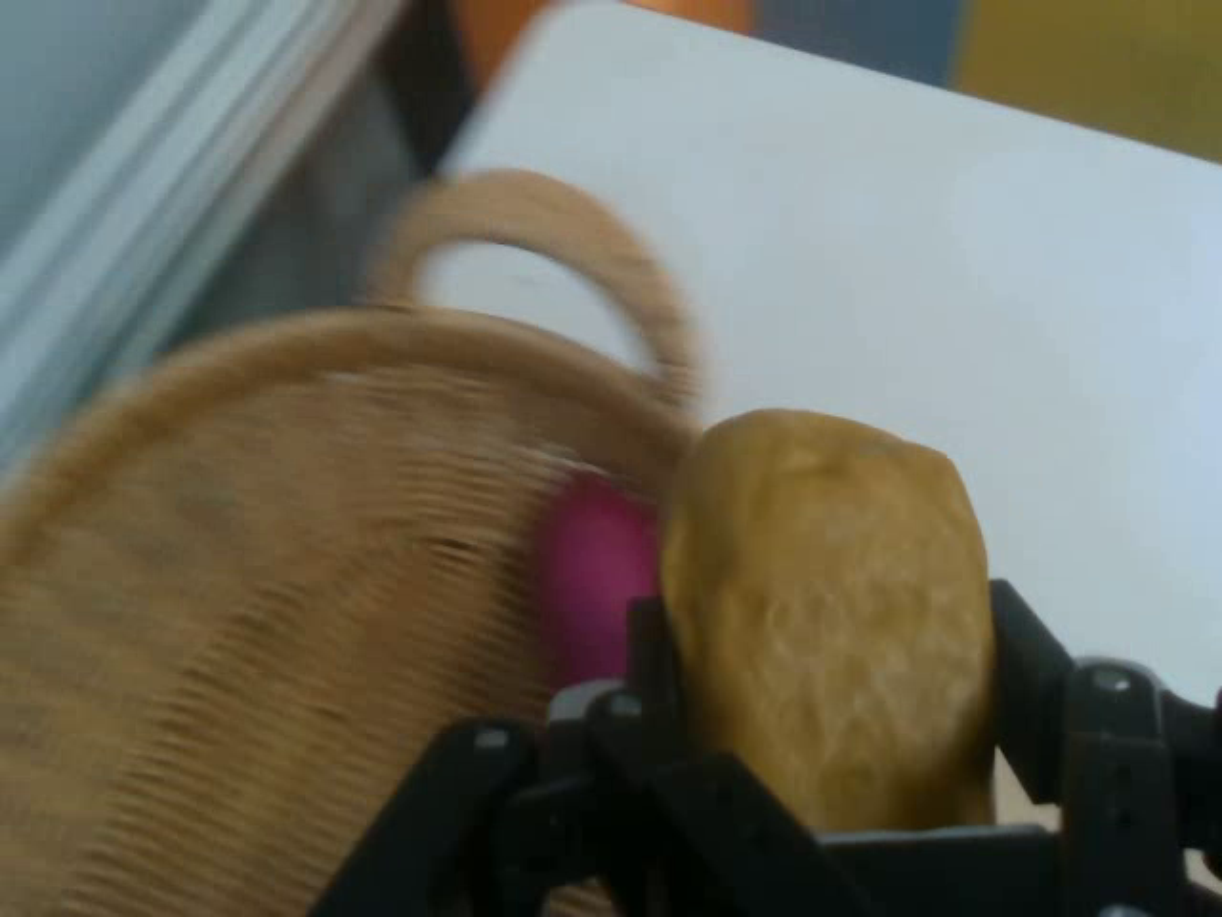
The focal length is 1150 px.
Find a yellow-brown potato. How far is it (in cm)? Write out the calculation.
Position in the image: (831, 614)
Endpoints: (671, 620), (990, 620)
Span in pixels = 990 - 671 = 319 px
True span ~ 4.4 cm
Distance = focal length * true span / span in pixels = 1150 * 4.4 / 319 = 15.9 cm
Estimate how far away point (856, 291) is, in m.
0.444
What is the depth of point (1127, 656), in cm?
37.2
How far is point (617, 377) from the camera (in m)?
0.366
